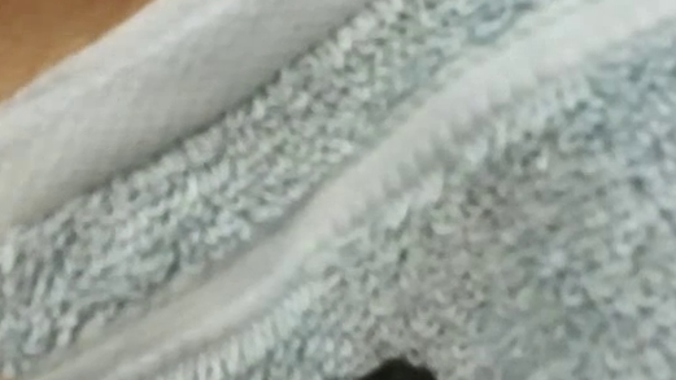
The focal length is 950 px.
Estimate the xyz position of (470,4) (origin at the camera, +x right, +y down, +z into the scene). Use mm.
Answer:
(20, -28, 144)

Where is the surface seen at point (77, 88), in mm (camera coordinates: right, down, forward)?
(-39, -15, 152)

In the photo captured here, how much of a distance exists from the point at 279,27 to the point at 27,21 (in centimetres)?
4.0

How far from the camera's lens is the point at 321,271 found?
0.147m

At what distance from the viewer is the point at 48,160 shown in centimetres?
15.3

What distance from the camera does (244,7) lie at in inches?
5.77

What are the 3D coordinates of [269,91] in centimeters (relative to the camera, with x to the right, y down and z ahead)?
(-1.0, -1.5, 15.0)

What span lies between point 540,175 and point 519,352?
2.8 cm

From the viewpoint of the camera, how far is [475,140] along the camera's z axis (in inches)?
5.56

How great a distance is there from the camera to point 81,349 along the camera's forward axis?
0.503 ft

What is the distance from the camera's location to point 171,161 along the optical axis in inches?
5.97

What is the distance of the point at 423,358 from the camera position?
14.6 centimetres

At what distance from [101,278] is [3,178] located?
22mm

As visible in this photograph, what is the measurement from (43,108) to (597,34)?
0.084m

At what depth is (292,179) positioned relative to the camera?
0.489 feet

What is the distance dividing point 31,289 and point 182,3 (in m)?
0.050

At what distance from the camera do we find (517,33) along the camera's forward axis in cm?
14.1

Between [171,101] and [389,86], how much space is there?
1.30 inches
